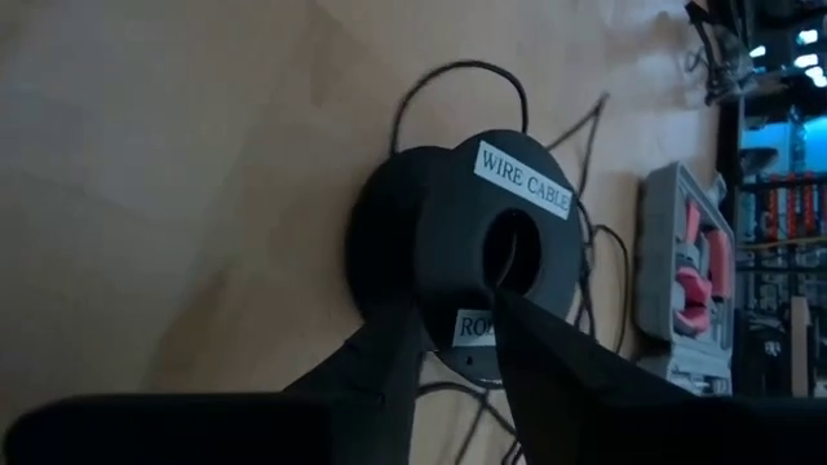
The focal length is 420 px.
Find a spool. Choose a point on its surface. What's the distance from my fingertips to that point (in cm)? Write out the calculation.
Where the fingertips would meet: at (456, 305), depth: about 10.9 cm
Spool: at (463, 227), depth: about 9.9 cm
Forward = object depth - fingertip depth = 9.9 - 10.9 = -1.0 cm
Right of the fingertips: about 0.1 cm
Down from the fingertips: about -2.0 cm
Distance = sqrt(forward^2 + right^2 + down^2) = sqrt((-1.0)^2 + 0.1^2 + (-2.0)^2) = 2.2 cm
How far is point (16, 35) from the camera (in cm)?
7.4
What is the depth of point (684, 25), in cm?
39.0
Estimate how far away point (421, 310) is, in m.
0.093
